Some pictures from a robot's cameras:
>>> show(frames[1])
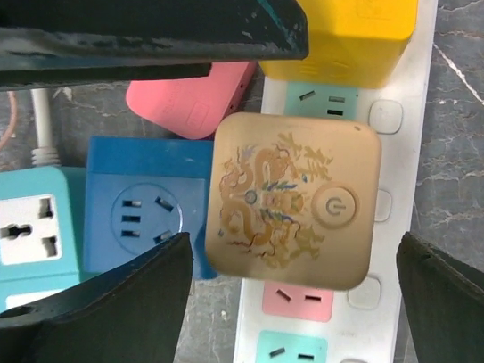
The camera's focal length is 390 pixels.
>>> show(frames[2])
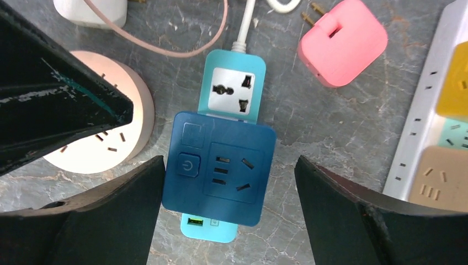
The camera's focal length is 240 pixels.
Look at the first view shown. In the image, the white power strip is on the right.
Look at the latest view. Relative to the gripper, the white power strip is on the right.
